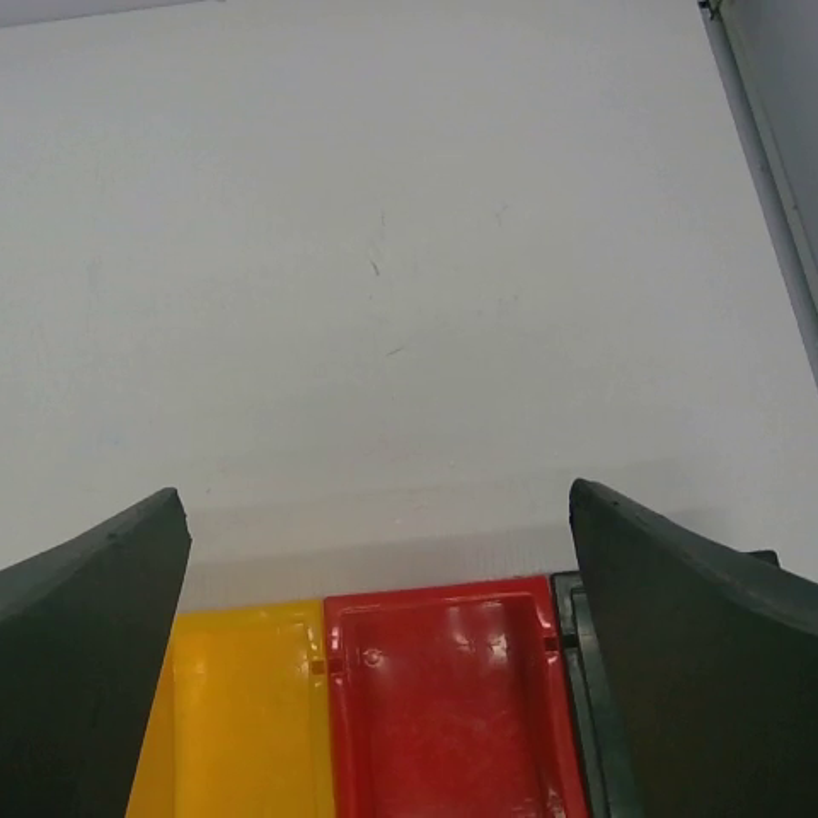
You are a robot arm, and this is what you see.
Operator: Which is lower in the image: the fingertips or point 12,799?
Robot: point 12,799
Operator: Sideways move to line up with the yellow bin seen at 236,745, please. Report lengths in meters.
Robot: left: 0.089 meters
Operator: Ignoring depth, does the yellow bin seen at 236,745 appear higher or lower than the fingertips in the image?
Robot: lower
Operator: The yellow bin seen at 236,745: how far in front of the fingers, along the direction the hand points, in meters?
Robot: 0.020 meters
